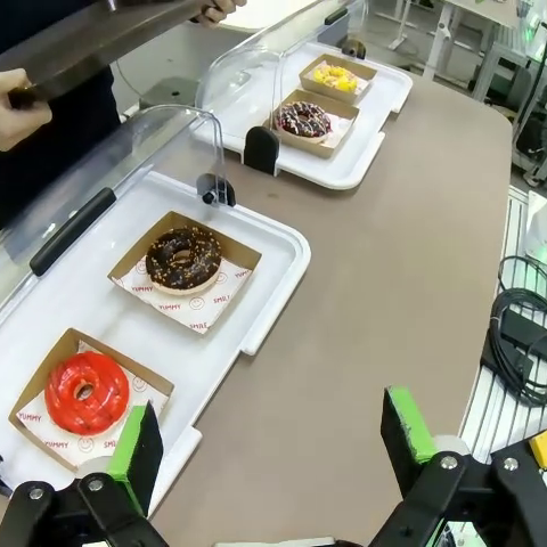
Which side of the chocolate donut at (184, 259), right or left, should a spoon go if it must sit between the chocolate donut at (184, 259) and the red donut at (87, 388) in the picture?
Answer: left
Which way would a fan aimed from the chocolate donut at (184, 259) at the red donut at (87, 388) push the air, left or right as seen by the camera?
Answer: left
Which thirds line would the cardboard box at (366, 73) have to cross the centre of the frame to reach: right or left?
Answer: left
